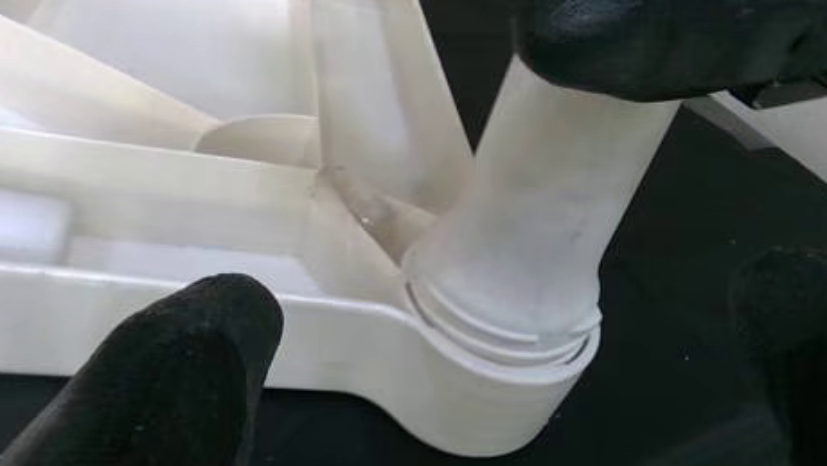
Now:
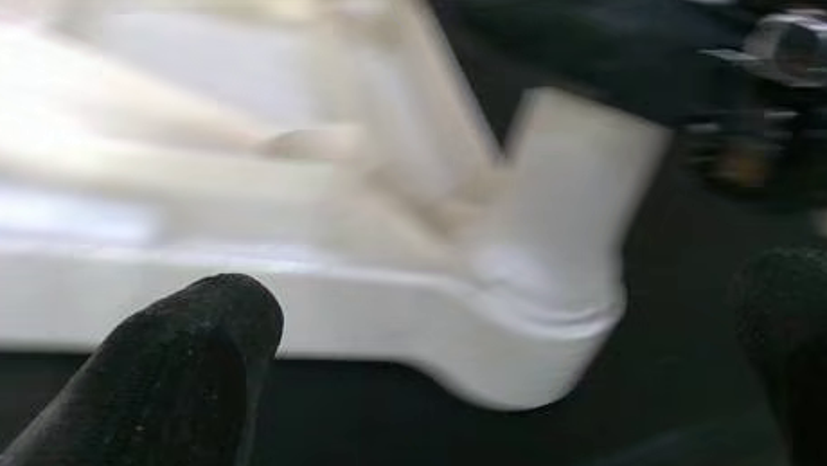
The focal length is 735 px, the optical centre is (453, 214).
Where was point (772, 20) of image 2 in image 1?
moved
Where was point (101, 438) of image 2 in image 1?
on the gripper
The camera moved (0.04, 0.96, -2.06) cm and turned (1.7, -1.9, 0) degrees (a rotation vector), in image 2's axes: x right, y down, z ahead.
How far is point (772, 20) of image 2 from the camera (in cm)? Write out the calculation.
Same point in image 1: it moved, so can't triangulate
Estimated depth ≈ 14.7 cm
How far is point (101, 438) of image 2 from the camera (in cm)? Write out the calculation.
Same point in image 1: it moves with the camera, so can't triangulate
Estimated depth ≈ 6.1 cm
